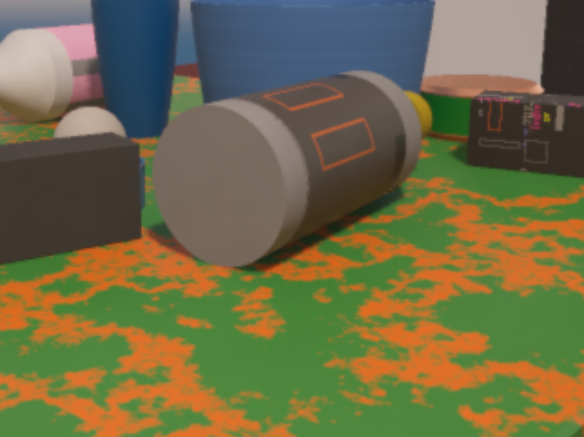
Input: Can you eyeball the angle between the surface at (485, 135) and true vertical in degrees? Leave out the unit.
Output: 0
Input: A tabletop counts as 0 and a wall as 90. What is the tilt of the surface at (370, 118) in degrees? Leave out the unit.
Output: 57
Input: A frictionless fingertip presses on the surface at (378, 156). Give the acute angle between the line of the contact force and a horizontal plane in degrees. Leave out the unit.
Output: 3
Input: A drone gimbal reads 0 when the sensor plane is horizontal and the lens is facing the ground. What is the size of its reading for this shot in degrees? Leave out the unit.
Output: 73
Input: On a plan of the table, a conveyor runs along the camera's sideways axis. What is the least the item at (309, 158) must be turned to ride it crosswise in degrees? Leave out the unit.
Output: 31
